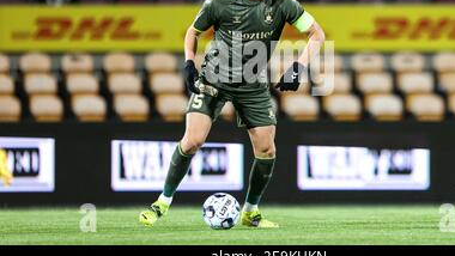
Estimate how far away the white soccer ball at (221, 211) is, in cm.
956.2
